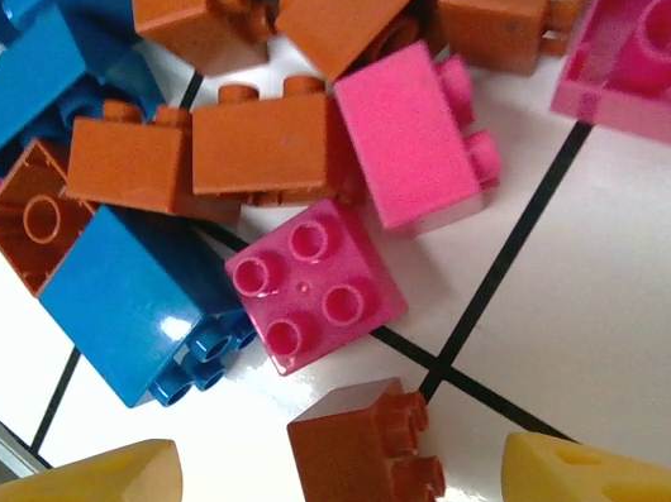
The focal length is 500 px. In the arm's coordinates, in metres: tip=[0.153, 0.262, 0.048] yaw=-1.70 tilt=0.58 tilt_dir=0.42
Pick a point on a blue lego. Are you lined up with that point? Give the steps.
Blue lego: at (141, 295)
Where the gripper would land: (349, 451)
Error right in the picture ≈ -0.050 m
Error up in the picture ≈ 0.032 m
Picture right, in the arm's axes = (cos(yaw), sin(yaw)) = (cos(-1.70), sin(-1.70)) = (-0.129, -0.992)
Picture up, in the arm's axes = (-sin(yaw), cos(yaw)) = (0.992, -0.129)
Move = error right * picture right + error up * picture up = -0.050 * (-0.129, -0.992) + 0.032 * (0.992, -0.129) = (0.038, 0.045) m
Goal = tip + move = (0.153, 0.262) + (0.038, 0.045) = (0.191, 0.307) m
Distance to move = sqrt(0.038^2 + 0.045^2) = 0.059 m
Lined up (within 0.02 m)? 0.059 >= 0.02, so no
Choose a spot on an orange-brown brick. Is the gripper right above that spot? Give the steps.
Orange-brown brick: at (369, 487)
Where the gripper would land: (349, 451)
Error right in the picture ≈ 0.004 m
Error up in the picture ≈ -0.007 m
Picture right, in the arm's axes = (cos(yaw), sin(yaw)) = (cos(-1.70), sin(-1.70)) = (-0.129, -0.992)
Picture up, in the arm's axes = (-sin(yaw), cos(yaw)) = (0.992, -0.129)
Move = error right * picture right + error up * picture up = 0.004 * (-0.129, -0.992) + (-0.007) * (0.992, -0.129) = (-0.007, -0.003) m
Goal = tip + move = (0.153, 0.262) + (-0.007, -0.003) = (0.146, 0.259) m
Distance to move = sqrt((-0.007)^2 + (-0.003)^2) = 0.008 m
Lined up (within 0.02 m)? 0.008 < 0.02, so yes
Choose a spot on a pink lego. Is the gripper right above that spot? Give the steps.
Pink lego: at (315, 286)
Where the gripper would land: (349, 451)
Error right in the picture ≈ -0.011 m
Error up in the picture ≈ 0.033 m
Picture right, in the arm's axes = (cos(yaw), sin(yaw)) = (cos(-1.70), sin(-1.70)) = (-0.129, -0.992)
Picture up, in the arm's axes = (-sin(yaw), cos(yaw)) = (0.992, -0.129)
Move = error right * picture right + error up * picture up = -0.011 * (-0.129, -0.992) + 0.033 * (0.992, -0.129) = (0.034, 0.007) m
Goal = tip + move = (0.153, 0.262) + (0.034, 0.007) = (0.187, 0.269) m
Distance to move = sqrt(0.034^2 + 0.007^2) = 0.035 m
Lined up (within 0.02 m)? 0.035 >= 0.02, so no
